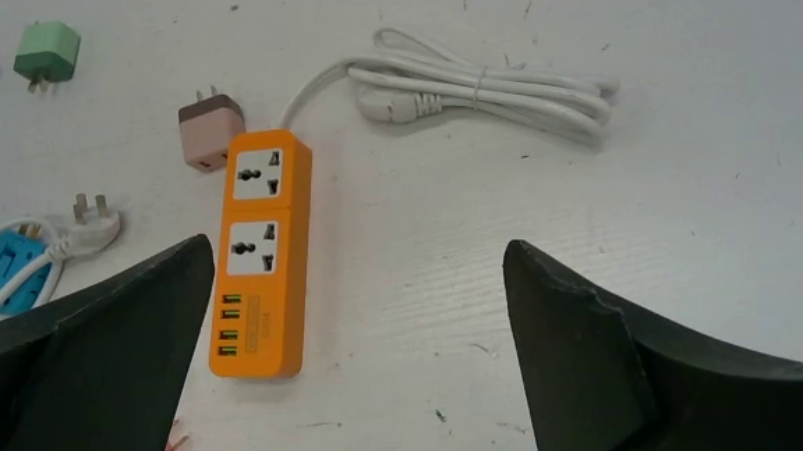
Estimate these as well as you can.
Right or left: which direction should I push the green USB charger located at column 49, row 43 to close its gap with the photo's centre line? right
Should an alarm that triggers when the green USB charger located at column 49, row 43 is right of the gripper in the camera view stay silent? yes
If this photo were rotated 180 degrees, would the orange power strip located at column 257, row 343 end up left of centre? no
